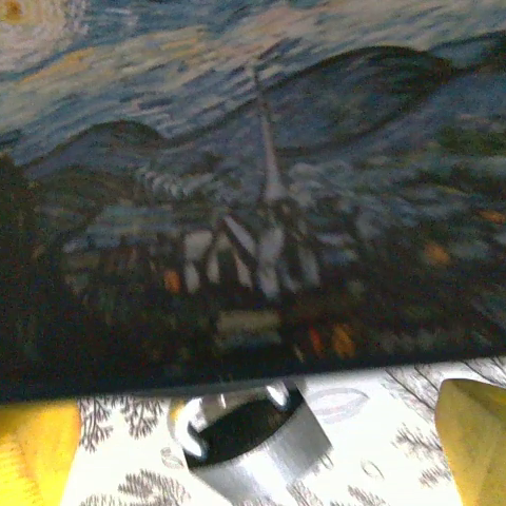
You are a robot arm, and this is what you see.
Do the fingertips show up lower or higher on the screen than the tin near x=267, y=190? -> lower
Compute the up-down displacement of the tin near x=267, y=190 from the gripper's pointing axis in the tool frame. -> 5.5 centimeters up
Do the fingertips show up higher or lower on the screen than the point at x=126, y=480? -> higher
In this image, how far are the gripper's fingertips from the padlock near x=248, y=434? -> 0.8 centimeters
